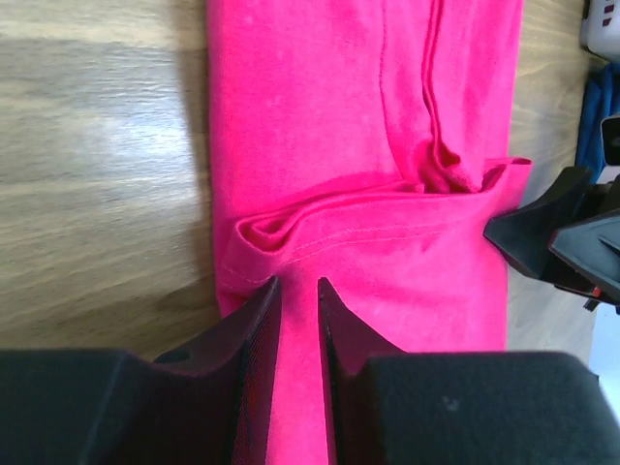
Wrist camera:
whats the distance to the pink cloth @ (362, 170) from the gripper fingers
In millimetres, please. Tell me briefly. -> It's 60 millimetres.
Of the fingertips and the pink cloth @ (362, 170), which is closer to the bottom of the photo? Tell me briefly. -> The fingertips are nearer the bottom of the photo than the pink cloth @ (362, 170).
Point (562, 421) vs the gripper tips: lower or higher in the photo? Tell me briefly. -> Point (562, 421) is lower in the photo.
